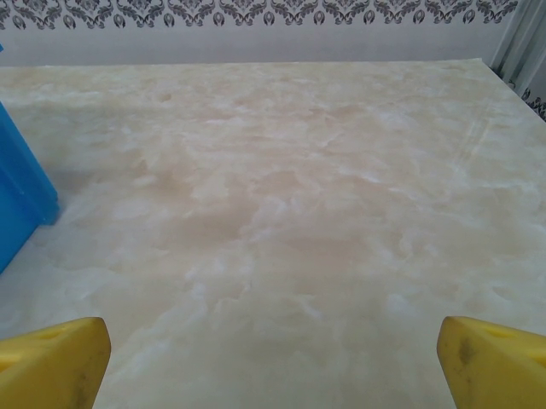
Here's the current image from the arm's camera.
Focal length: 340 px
Who is nearer to the camera, the bin seen at (17, 196) or the spot at (126, 183)? Reply in plain English.
=> Between the spot at (126, 183) and the bin seen at (17, 196), the nearer to the camera turns out to be the bin seen at (17, 196).
How far away does the spot at (350, 100) sit from the point where this was shot in meters? Reply in plain English.
=> The z-distance from the camera to the spot at (350, 100) is 0.344 metres.
Does the gap between the lens and the spot at (412, 31) exceed 0.84 metres?
=> No
distance from the spot at (363, 328) to the bin seen at (17, 196) in meters? Reply in plain English.
=> As the crow flies, the spot at (363, 328) to the bin seen at (17, 196) is 0.219 metres.
Find the difference in distance from the camera, the spot at (363, 328) versus the spot at (49, 353). Give it in meters. Reply in plain English.
=> The distance from the camera to the spot at (363, 328) minus the distance to the spot at (49, 353) comes out to 0.108 metres.
Okay, the spot at (300, 265) versus the spot at (72, 385): which one's closer to the camera? Reply in plain English.
=> Between the spot at (72, 385) and the spot at (300, 265), the nearer to the camera turns out to be the spot at (72, 385).
What distance is there between the spot at (49, 353) and the spot at (350, 100) in meters? Reply in plain English.
=> Measured in 3D, the distance from the spot at (49, 353) to the spot at (350, 100) is 0.334 metres.
